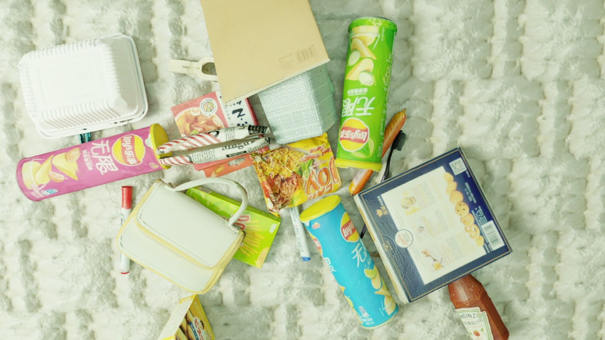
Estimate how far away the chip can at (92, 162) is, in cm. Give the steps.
Edges: (16, 178), (169, 139)
True size across the line of sight ≈ 23.7 cm
Apparent size = √((169 − 16)² + (178 − 139)²) = 158 px
Focal length ≈ 430 px
Distance = focal length × true size / apparent size = 430 × 23.7 / 158 = 64.5 cm
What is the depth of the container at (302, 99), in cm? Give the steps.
Edges: (266, 118), (334, 92)
True size across the line of sight ≈ 10.6 cm
Apparent size = √((334 − 266)² + (118 − 92)²) = 73 px
Distance = focal length × true size / apparent size = 430 × 10.6 / 73 = 62.4 cm
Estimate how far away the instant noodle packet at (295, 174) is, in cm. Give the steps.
Edges: (259, 182), (334, 157)
True size across the line of sight ≈ 12.3 cm
Apparent size = √((334 − 259)² + (182 − 157)²) = 79 px
Distance = focal length × true size / apparent size = 430 × 12.3 / 79 = 66.9 cm
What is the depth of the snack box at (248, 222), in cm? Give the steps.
Edges: (185, 192), (278, 229)
True size across the line of sight ≈ 16.0 cm
Apparent size = √((278 − 185)² + (229 − 192)²) = 100 px
Distance = focal length × true size / apparent size = 430 × 16.0 / 100 = 68.8 cm
